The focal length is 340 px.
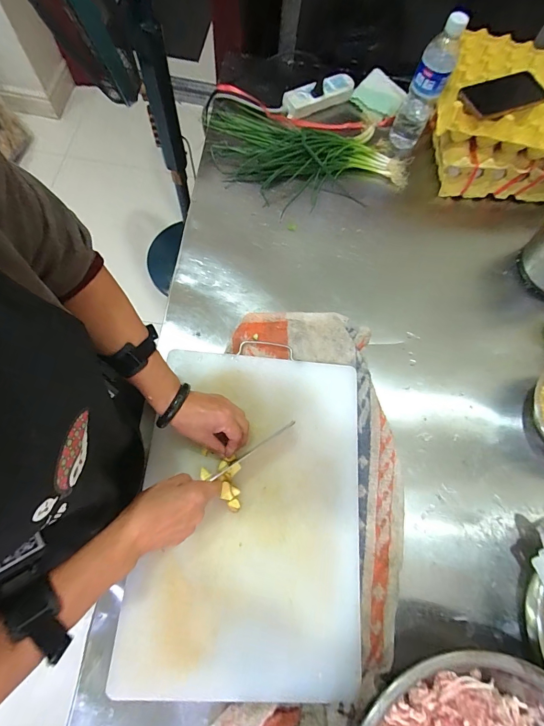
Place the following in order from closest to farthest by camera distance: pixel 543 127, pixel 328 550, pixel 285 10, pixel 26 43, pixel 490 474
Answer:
1. pixel 328 550
2. pixel 490 474
3. pixel 543 127
4. pixel 285 10
5. pixel 26 43

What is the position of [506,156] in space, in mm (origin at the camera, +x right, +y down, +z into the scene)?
(453, -398, 659)

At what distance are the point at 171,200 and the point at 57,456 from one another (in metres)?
1.777

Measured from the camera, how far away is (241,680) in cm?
44.4

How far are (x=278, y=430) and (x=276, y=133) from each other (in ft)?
2.105

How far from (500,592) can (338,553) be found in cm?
25.7

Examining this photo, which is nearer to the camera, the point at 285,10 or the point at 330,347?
the point at 330,347

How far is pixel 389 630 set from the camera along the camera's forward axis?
0.489 m

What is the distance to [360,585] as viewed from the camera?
1.662 feet

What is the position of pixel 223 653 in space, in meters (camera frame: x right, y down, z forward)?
(-0.063, 0.375, 0.451)

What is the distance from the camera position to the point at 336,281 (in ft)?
2.180

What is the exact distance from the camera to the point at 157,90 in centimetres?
88.5

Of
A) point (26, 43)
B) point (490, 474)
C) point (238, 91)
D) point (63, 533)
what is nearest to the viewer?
point (63, 533)

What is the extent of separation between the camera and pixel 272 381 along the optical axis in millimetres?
571

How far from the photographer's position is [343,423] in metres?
0.557

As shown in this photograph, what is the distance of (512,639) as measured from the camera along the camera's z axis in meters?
0.494

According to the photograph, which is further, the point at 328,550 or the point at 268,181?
the point at 268,181

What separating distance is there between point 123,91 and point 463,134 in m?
0.670

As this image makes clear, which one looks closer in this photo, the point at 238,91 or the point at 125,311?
the point at 125,311

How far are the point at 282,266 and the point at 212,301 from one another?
6.00 inches

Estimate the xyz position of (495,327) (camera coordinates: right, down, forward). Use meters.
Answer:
(0.480, -0.078, 0.741)

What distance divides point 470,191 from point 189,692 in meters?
0.977

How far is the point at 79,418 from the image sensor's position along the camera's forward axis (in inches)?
10.53
